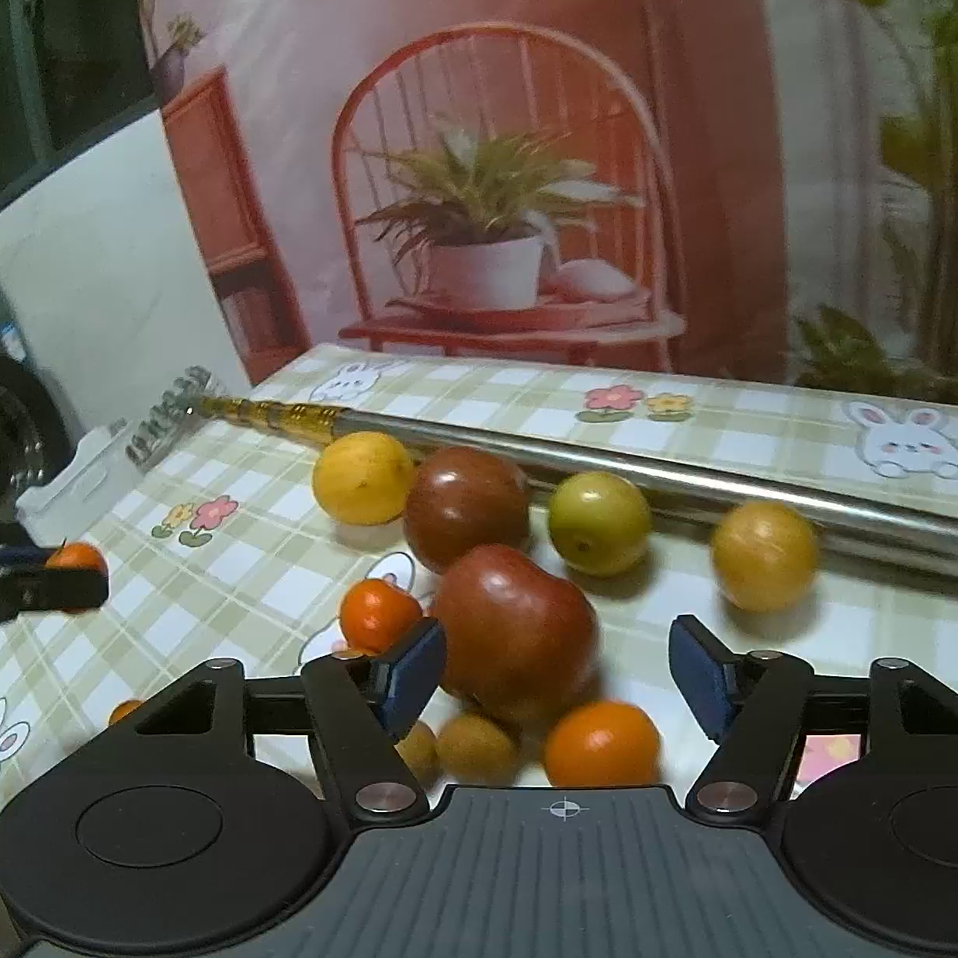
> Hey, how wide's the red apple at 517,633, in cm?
6.4 cm
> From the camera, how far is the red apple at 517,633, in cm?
19.1 cm
